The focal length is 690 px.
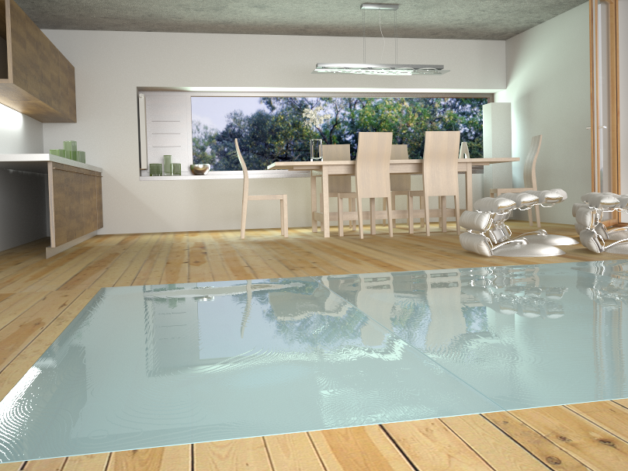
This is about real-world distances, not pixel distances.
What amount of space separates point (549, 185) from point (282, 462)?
765 centimetres

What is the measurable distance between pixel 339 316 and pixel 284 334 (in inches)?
13.4

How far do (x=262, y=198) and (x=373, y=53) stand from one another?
9.97 feet

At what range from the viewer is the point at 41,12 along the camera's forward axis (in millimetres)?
7424

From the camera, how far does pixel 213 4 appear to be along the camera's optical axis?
7180 mm

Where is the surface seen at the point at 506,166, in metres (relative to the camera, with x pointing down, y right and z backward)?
(-0.90, 2.52, -8.88)

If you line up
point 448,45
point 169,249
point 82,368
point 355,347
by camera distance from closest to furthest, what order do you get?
point 82,368, point 355,347, point 169,249, point 448,45

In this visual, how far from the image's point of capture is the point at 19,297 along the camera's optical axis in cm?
340

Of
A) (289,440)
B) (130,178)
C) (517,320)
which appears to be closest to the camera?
(289,440)

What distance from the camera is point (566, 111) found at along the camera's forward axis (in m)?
7.80

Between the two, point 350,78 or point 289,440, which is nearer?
point 289,440

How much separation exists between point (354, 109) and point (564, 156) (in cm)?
289

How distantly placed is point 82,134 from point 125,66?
3.18 ft

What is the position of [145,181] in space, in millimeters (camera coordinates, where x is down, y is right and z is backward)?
(-667, -2056, -8487)

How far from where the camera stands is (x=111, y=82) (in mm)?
8348

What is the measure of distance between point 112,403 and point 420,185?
25.5ft

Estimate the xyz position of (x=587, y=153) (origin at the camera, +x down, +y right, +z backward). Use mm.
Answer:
(-905, 3010, -7433)

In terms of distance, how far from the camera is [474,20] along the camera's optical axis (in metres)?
8.06

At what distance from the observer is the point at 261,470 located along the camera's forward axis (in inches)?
48.2

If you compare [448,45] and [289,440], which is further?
[448,45]

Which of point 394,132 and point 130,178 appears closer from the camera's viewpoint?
point 130,178

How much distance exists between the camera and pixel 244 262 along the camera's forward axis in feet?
15.4

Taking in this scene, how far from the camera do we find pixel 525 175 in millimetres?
7654
